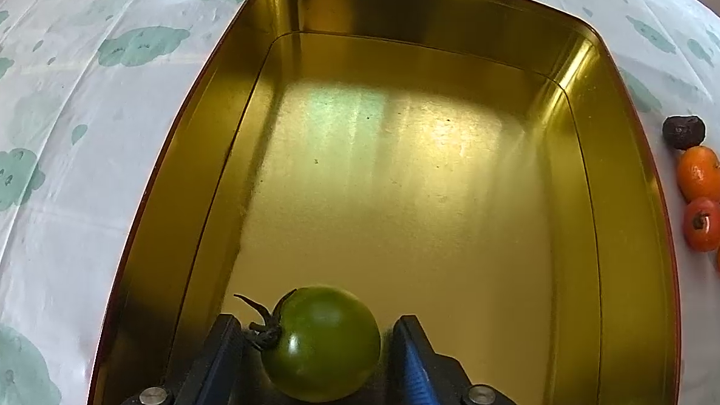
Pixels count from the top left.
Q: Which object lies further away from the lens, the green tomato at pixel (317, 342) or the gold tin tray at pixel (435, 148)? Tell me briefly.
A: The gold tin tray is further away.
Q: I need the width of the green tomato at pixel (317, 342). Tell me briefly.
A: Maybe 3.6 centimeters.
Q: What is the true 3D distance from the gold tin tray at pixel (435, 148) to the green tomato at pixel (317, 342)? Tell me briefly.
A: Just about 10.6 centimeters.
